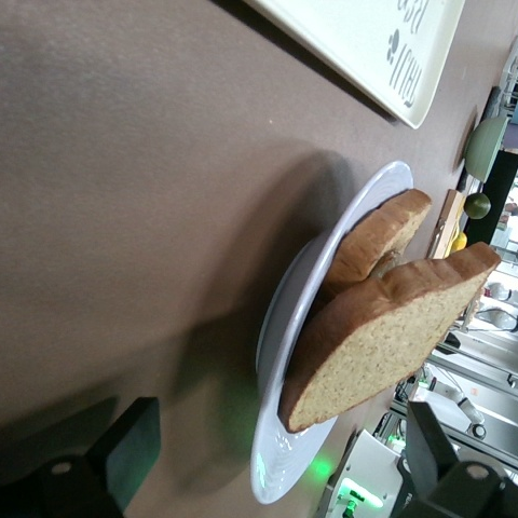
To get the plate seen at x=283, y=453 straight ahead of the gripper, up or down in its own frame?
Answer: down
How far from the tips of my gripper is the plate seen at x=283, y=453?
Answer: 3.5in
